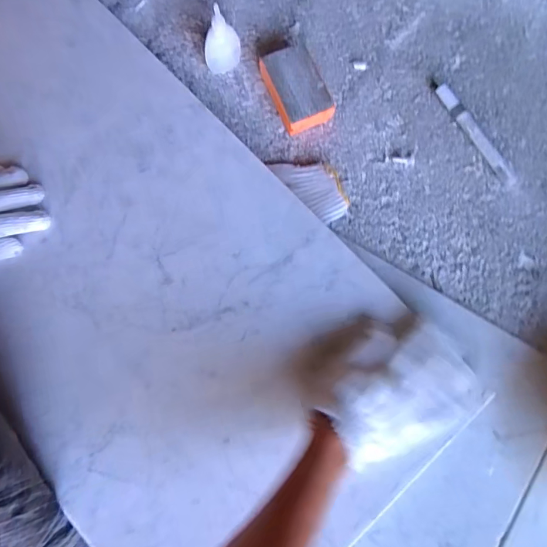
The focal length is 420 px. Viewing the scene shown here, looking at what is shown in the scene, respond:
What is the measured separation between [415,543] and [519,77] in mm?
551

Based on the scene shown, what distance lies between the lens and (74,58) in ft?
1.652

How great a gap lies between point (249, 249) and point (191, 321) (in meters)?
0.100

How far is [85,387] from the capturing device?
17.35 inches

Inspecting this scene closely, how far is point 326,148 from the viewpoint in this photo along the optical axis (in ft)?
1.666

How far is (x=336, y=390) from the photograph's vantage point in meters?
0.402

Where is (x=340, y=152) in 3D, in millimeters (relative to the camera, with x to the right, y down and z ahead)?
(81, -147, 508)

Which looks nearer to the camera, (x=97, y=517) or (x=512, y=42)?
(x=97, y=517)

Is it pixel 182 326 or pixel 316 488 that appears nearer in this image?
pixel 316 488

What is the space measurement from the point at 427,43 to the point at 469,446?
479mm

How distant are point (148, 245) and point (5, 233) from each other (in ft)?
0.490

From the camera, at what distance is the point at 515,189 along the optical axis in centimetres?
50.0

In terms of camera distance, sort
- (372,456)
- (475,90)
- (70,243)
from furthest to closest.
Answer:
(475,90) → (70,243) → (372,456)

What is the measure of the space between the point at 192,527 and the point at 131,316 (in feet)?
0.725

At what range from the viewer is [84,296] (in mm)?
451

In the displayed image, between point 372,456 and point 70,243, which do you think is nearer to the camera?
point 372,456

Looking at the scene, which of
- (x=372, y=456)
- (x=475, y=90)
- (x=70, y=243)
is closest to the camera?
(x=372, y=456)

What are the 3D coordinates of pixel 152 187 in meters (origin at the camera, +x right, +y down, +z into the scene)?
(-0.137, -0.098, 0.469)

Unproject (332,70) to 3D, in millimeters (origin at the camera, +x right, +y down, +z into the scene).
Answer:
(74, -254, 521)

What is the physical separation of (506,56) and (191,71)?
39.6 cm

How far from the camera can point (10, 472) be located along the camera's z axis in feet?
1.194

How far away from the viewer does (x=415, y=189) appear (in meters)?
0.500

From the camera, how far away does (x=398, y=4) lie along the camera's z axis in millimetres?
534
